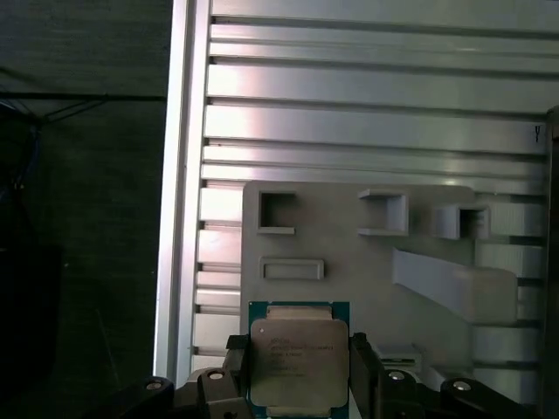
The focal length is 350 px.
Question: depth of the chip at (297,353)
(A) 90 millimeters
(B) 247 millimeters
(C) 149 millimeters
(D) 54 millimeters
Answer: C

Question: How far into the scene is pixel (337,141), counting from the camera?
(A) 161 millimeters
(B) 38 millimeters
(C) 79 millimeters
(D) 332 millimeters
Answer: D

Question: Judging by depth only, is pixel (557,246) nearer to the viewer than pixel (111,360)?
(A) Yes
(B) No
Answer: A

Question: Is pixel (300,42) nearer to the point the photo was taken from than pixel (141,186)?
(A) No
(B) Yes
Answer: B

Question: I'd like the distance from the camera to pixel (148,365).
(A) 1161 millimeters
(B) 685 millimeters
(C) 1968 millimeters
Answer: A

